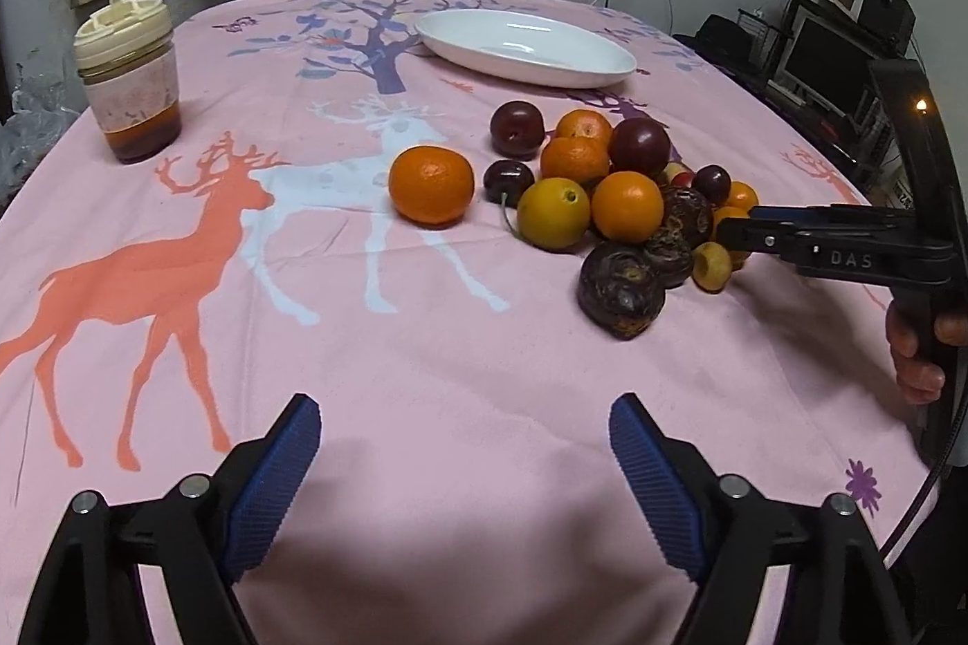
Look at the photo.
Going by the photo, to move the tangerine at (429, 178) to where the dark wrinkled fruit at (621, 294) is, would you go right or left? Answer: Right.
Reply with right or left: which side of the dark wrinkled fruit at (621, 294) is the jar on in the image? Answer: Left.
Depth from the camera, the white plate at (522, 48) as reference: is the jar closer or farther? Answer: Closer.
In the photo, compared with the tangerine, is the dark wrinkled fruit at (621, 294) down or up? Answer: Down.
Consider the jar. Is the white plate at (522, 48) to its right or its left in the image? Answer: Right.
Suppose the dark wrinkled fruit at (621, 294) doesn't move. Would the white plate at (522, 48) have to travel farther from the camera or closer to the camera to reach it? Answer: Closer.
